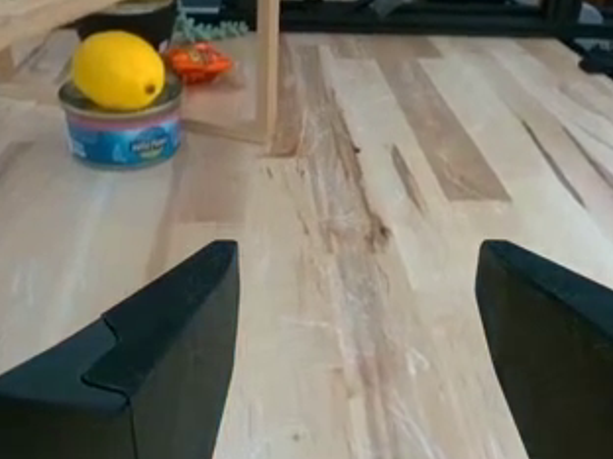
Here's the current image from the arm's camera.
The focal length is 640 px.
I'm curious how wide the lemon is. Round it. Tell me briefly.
Probably around 6 cm.

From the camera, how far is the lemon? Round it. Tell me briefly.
Depth: 40 cm.

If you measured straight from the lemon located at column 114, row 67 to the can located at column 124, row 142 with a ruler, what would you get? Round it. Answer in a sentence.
My estimate is 5 cm.

